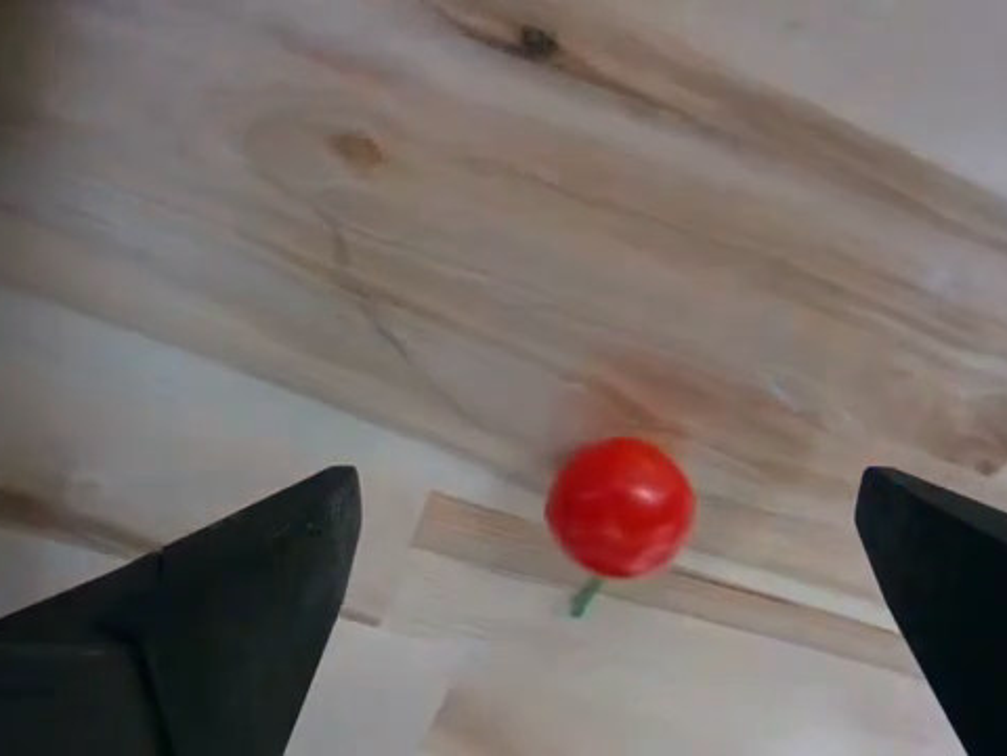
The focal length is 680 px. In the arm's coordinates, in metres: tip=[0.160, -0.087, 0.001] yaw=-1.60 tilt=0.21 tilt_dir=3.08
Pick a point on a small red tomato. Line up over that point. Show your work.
Small red tomato: pixel (622, 494)
Spot straight below the gripper: (626, 503)
Error right in the image ≈ -0.001 m
Error up in the image ≈ 0.001 m
Image right, in the arm's axes = (cos(yaw), sin(yaw)) = (cos(-1.60), sin(-1.60)) = (-0.029, -1.000)
Image up, in the arm's axes = (-sin(yaw), cos(yaw)) = (1.000, -0.029)
Move = error right · image right + error up · image up = -0.001 · (-0.029, -1.000) + 0.001 · (1.000, -0.029) = (0.001, 0.001) m
Target = tip + move = (0.160, -0.087) + (0.001, 0.001) = (0.161, -0.086) m
Distance to move = √(0.001² + 0.001²) = 0.001 m
Lined up before moving (within 0.02 m)? 0.001 < 0.02, so yes
